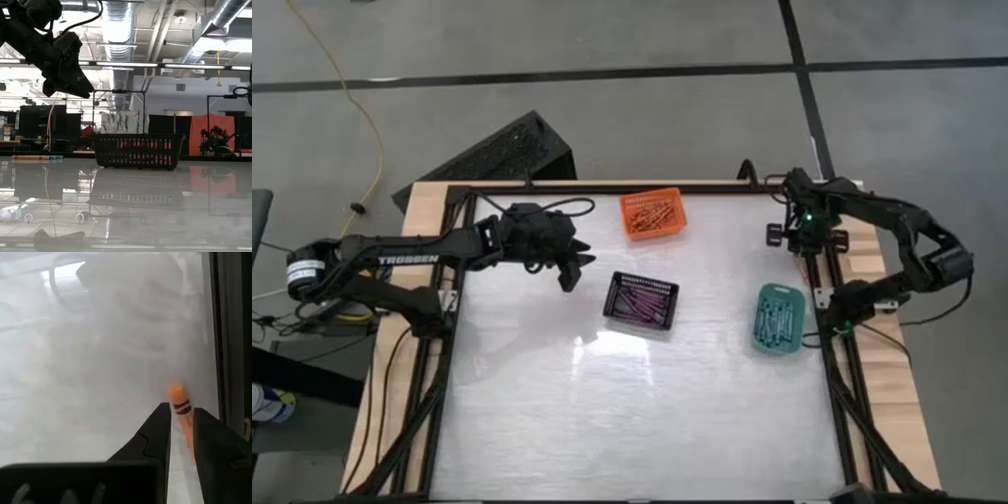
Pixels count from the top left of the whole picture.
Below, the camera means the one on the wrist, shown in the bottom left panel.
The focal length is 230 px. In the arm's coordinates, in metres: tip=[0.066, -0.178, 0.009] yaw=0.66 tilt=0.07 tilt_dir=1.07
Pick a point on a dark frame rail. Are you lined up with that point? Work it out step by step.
Dark frame rail: pixel (241, 357)
Going straight down, the gripper lands at: (178, 404)
Offset right in the image ≈ 0.026 m
Offset up in the image ≈ 0.029 m
Image right, in the arm's axes = (cos(yaw), sin(yaw)) = (cos(0.66), sin(0.66)) = (0.790, 0.613)
Image up, in the arm's axes = (-sin(yaw), cos(yaw)) = (-0.613, 0.790)
Move = offset right × image right + offset up × image up = 0.026 × (0.790, 0.613) + 0.029 × (-0.613, 0.790) = (0.003, 0.039) m
New position = tip + move = (0.066, -0.178) + (0.003, 0.039) = (0.069, -0.139) m
Length of the move = √(0.003² + 0.039²) = 0.039 m
Lined up (within 0.02 m)? 0.039 ≥ 0.02, so no
